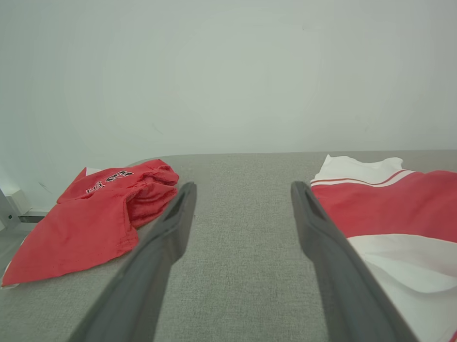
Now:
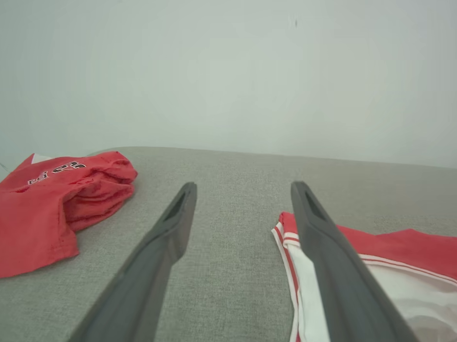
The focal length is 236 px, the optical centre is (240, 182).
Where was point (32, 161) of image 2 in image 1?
[86, 174]
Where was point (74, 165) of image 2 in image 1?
[123, 174]
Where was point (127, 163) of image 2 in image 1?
[169, 168]
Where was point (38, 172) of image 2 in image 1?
[93, 182]
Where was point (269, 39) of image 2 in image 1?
[281, 45]
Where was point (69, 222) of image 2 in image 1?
[130, 220]
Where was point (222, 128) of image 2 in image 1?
[242, 133]
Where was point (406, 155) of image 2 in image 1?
[424, 141]
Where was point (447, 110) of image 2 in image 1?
out of view
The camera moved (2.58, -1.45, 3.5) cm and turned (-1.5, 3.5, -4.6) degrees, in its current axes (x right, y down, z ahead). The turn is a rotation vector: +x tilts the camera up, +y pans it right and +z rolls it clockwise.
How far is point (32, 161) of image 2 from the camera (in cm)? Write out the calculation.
Same point in image 1: (86, 174)
Lens distortion: too large to triangulate
Depth by eye ≈ 31.7 cm
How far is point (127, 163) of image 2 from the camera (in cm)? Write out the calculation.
Same point in image 1: (169, 168)
Lens distortion: small
Corrected for the turn = (169, 168) rotated by (1.5, -3.5, 4.6) degrees = (154, 155)
Shift in x = 154 − 127 = 27 px
Pixels from centre = 154 − 240 = -86 px
Depth = (focal length × move right − pixels from centre × move ahead) ÷ shift = (236 × 2.58 − (-86) × 3.5) ÷ 27 = (608.88 − (-301)) ÷ 27 = 909.88 ÷ 27 = 33.7 cm
